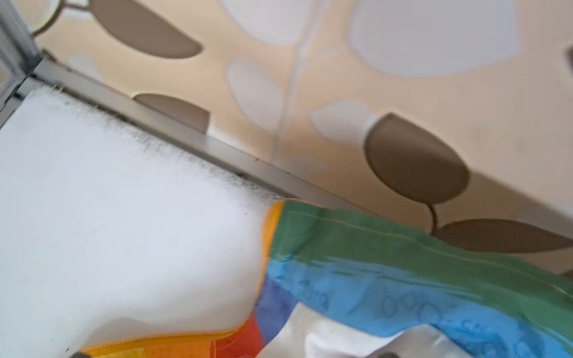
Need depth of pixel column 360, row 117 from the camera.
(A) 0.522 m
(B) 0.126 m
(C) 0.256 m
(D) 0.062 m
(C)
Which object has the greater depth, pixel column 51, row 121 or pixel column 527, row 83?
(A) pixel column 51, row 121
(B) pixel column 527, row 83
(A)
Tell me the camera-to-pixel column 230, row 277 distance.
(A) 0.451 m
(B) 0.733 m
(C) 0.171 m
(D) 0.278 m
(D)
